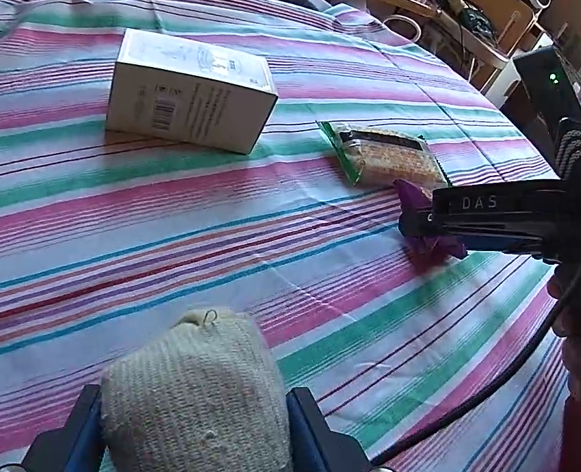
- Let me know the depth of point (208, 455). I need it in millimeters.
- The range from the camera to point (208, 455) is 86 mm.
- In this image, is point (462, 37) over 710 mm away from the camera?
- Yes
- Of point (447, 448) and point (258, 123), which one is farther from the camera?
- Comparing point (258, 123) with point (447, 448), the object at greater depth is point (258, 123).
- Which has the larger distance to the camera, point (331, 408) or point (143, 369)?
- Comparing point (143, 369) and point (331, 408), the more distant object is point (331, 408).
- From point (208, 455), how far is point (143, 369) (millimeters)?
- Going straight from point (208, 455) to point (143, 369) covers 28 mm.
- i need the depth for point (111, 254)
I need it in millimeters.
- From the lens, point (111, 254) is about 185 mm away.
- what's the real distance point (462, 37) to point (111, 254)
I need it in millimeters.
- A string stretched from point (462, 37) to point (111, 254) would measure 1791 mm.
